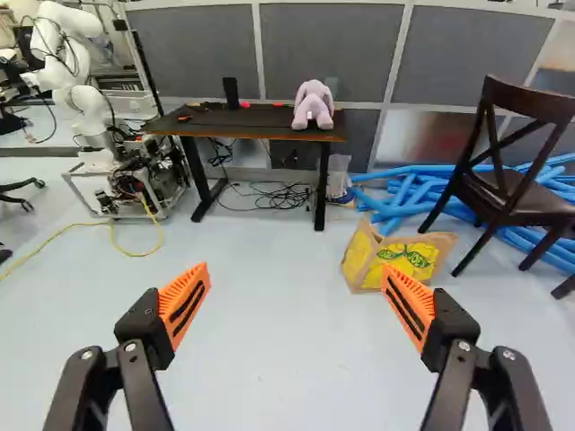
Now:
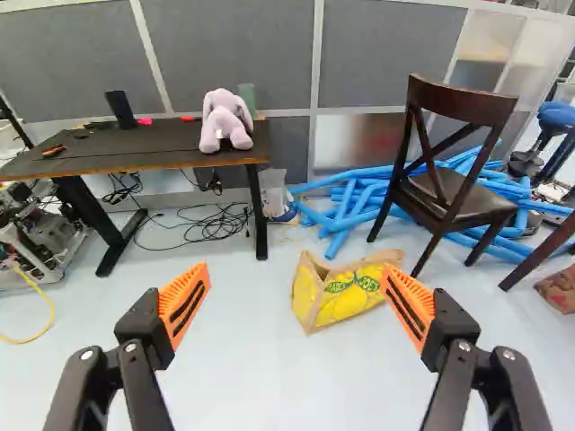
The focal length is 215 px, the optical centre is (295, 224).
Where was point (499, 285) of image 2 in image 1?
[552, 293]
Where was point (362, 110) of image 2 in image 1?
[433, 109]
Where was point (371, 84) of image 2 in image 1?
[446, 84]
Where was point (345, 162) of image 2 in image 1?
[406, 158]
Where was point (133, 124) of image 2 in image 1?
[237, 105]
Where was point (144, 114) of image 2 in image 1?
[244, 99]
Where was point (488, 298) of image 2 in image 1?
[537, 303]
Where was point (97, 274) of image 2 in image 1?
[191, 219]
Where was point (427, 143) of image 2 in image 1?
[495, 136]
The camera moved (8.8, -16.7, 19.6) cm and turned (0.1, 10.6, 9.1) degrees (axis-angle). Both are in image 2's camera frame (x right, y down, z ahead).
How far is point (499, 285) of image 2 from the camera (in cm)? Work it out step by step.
Same point in image 1: (552, 293)
Lens distortion: too large to triangulate
Depth by eye ≈ 112.8 cm
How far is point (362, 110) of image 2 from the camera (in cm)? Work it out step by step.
Same point in image 1: (433, 109)
Lens distortion: small
With the camera's turn undone = (433, 109) rotated by (-0.1, -10.6, -9.1) degrees = (365, 104)
Shift in y = 104 − 110 = -6 px, too small to triangulate
Depth by eye ≈ 137.6 cm
